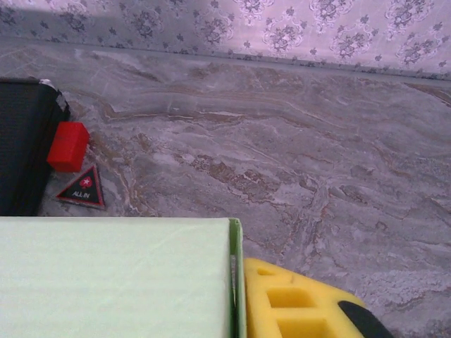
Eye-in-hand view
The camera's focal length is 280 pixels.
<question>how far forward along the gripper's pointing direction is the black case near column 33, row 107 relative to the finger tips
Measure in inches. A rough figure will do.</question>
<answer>about 10in</answer>
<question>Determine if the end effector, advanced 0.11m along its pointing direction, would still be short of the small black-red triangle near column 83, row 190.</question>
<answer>yes</answer>
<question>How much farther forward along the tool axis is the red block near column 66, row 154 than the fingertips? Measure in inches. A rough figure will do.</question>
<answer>about 10in</answer>
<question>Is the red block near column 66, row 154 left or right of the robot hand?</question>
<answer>left</answer>
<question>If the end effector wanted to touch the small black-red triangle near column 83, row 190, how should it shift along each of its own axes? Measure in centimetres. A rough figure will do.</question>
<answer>left 18cm, down 10cm, forward 23cm</answer>
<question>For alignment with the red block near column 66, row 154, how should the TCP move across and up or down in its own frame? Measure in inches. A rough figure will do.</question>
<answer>left 8in, down 2in</answer>
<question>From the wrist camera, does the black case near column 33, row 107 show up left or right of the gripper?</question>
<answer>left</answer>
